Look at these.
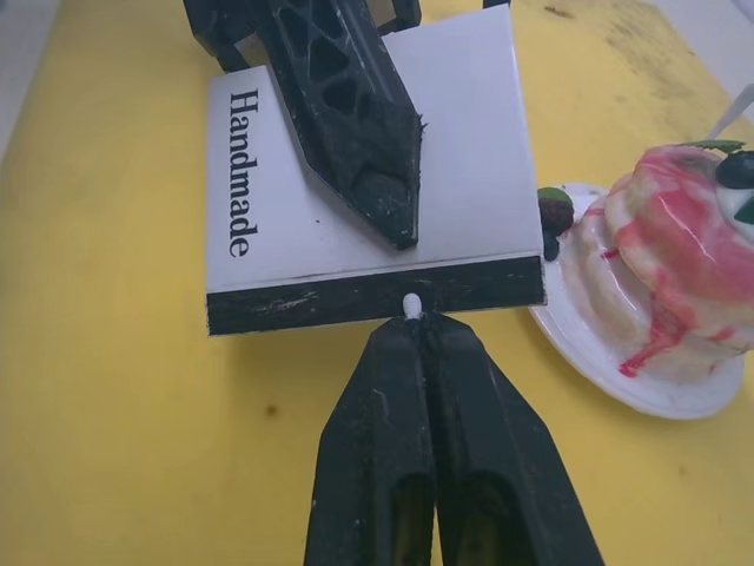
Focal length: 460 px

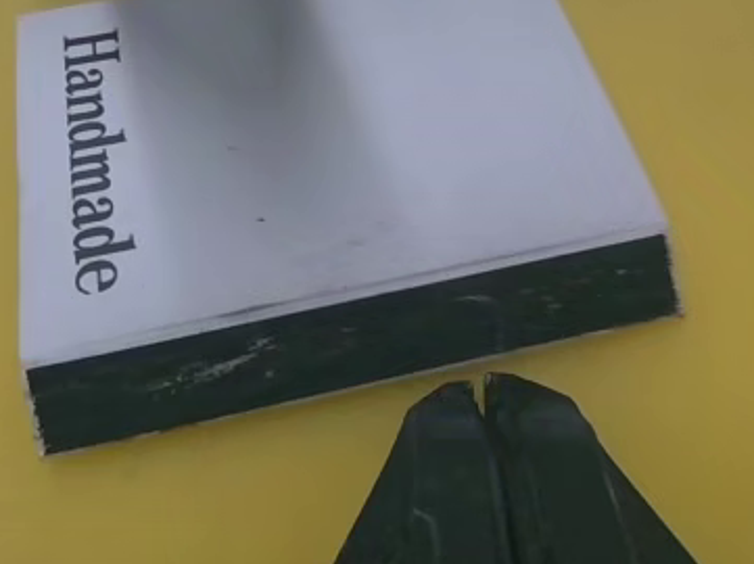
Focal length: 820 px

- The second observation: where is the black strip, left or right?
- left
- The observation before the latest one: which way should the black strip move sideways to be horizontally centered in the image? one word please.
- left
